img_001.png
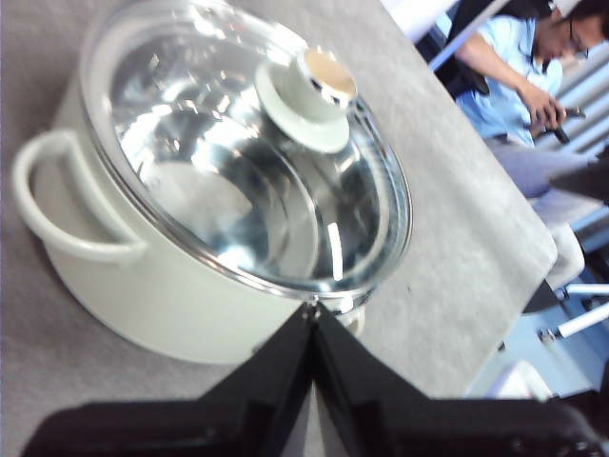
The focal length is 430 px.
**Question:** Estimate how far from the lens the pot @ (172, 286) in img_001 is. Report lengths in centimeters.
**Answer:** 22.4

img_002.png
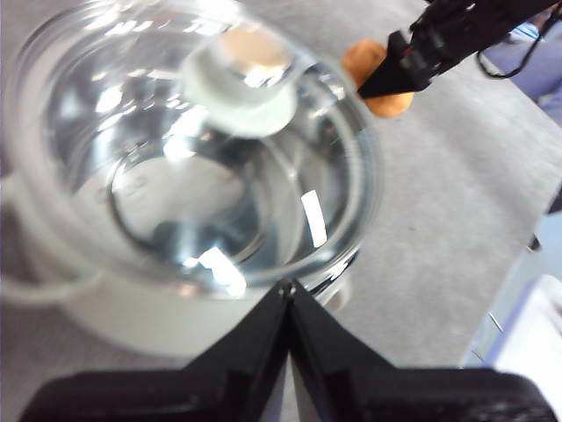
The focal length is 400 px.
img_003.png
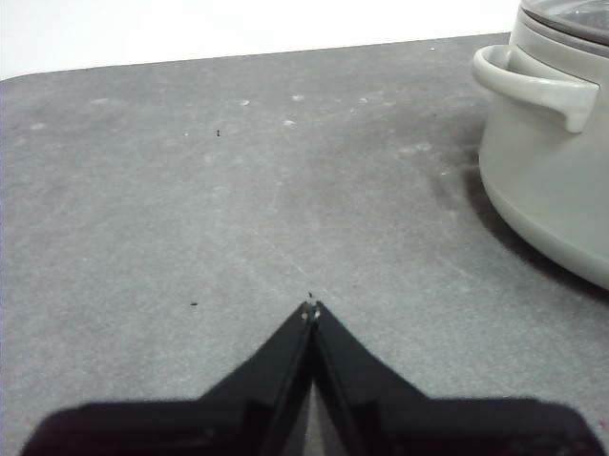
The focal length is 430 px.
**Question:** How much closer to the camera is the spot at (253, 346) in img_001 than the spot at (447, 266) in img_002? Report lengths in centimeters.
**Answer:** 20.0

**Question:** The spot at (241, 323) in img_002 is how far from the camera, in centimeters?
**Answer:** 9.8

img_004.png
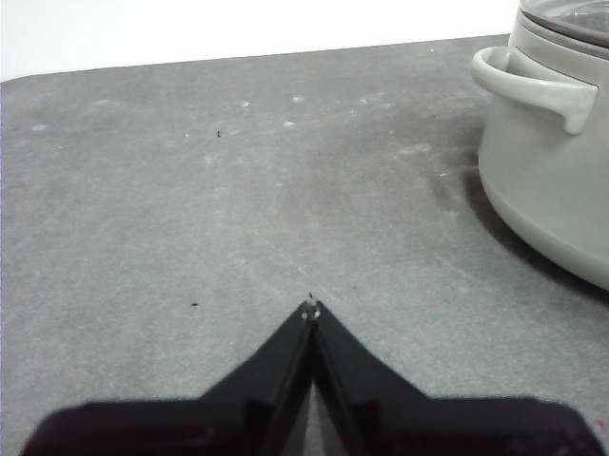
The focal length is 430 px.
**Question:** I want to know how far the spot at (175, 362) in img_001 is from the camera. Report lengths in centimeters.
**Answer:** 31.4

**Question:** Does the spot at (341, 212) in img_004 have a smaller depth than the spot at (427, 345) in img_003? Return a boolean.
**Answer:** false

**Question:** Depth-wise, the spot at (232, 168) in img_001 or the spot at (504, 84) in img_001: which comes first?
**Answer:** spot at (232, 168) in img_001

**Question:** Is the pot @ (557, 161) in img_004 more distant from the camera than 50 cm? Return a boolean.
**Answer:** false

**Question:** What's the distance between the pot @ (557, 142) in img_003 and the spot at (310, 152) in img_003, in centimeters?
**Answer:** 23.0

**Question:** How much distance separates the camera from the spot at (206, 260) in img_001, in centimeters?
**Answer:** 21.2

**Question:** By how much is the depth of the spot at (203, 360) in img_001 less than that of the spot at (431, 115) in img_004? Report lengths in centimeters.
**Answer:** 18.7

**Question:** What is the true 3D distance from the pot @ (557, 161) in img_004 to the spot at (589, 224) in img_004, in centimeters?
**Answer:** 3.6

